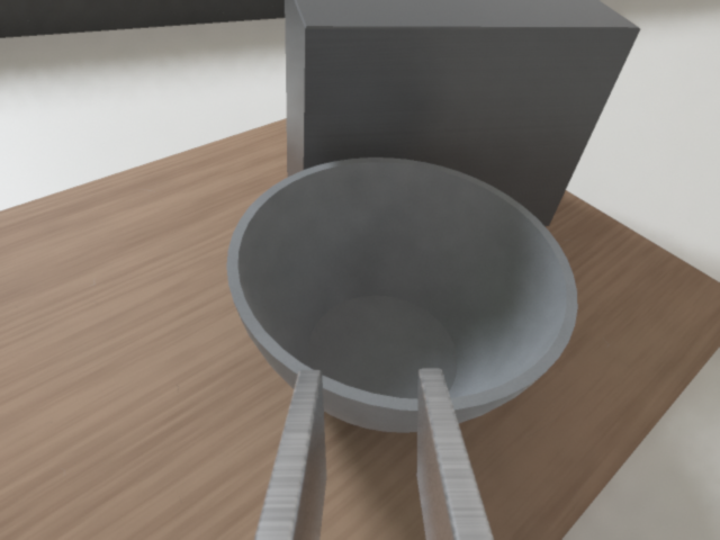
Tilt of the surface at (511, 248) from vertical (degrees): 17
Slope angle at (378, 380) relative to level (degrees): 0
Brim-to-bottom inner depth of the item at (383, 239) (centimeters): 7.1
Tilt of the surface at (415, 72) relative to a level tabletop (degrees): 90
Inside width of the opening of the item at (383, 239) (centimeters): 13.9
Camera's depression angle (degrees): 45
